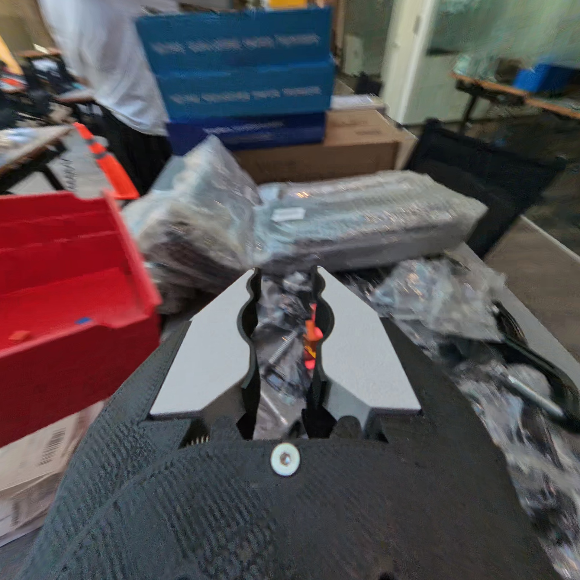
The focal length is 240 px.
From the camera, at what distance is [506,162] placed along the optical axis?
62.8 cm

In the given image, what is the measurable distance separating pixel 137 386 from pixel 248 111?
59.7cm

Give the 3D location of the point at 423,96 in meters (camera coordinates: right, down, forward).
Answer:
(1.911, -2.760, 3.471)

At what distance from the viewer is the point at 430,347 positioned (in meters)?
0.298

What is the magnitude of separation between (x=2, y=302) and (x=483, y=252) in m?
0.979

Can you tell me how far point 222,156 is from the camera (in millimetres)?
482

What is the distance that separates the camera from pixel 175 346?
8.2 centimetres

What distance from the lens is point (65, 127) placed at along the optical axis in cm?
191.4

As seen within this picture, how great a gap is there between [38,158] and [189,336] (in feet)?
8.277

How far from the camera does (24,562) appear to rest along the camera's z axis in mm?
225

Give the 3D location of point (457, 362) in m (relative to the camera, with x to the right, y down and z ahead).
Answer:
(0.199, 0.086, 0.289)

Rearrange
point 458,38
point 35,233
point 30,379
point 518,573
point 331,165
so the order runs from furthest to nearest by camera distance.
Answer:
point 458,38, point 331,165, point 35,233, point 30,379, point 518,573

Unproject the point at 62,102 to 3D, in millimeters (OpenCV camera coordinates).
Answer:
(-2489, -2055, 2664)

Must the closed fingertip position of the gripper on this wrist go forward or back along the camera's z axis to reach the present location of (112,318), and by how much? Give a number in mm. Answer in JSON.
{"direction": "forward", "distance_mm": 115}

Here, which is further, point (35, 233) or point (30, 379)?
point (35, 233)

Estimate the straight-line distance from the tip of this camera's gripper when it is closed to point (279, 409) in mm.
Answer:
196

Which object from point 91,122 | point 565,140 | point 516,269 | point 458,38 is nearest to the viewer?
point 516,269

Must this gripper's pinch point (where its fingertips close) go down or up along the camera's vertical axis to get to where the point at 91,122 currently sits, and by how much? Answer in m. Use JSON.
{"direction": "up", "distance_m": 2.079}

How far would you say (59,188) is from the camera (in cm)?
215.0

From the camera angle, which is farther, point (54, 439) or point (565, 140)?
point (565, 140)

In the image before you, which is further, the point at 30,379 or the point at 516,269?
the point at 516,269

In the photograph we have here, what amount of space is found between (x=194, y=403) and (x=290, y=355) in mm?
284

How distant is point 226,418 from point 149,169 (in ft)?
4.883

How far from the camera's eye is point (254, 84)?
0.475m

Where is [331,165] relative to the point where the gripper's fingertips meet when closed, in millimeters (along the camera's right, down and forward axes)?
(103, -295, 448)

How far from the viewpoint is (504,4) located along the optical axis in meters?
2.167

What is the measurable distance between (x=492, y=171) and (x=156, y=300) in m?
0.870
